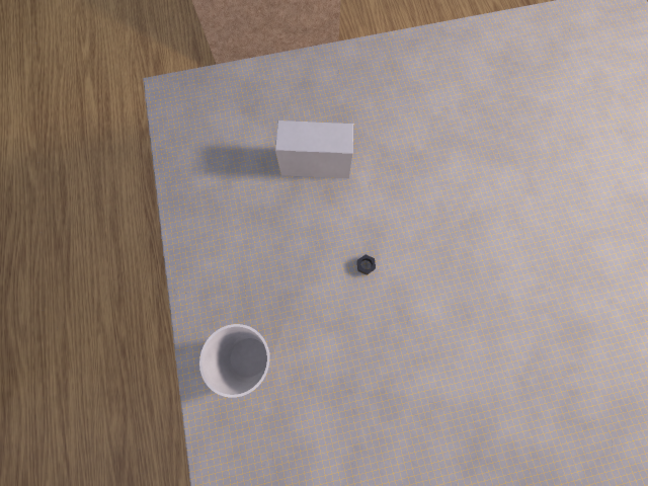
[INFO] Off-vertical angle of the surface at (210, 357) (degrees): 8 deg
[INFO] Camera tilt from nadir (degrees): 15 deg
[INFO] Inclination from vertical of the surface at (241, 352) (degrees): 90 deg
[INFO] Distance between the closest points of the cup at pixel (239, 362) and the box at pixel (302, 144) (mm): 244 millimeters
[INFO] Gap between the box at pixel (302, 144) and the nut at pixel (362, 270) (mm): 131 millimeters
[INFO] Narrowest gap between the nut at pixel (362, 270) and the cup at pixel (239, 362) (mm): 168 millimeters
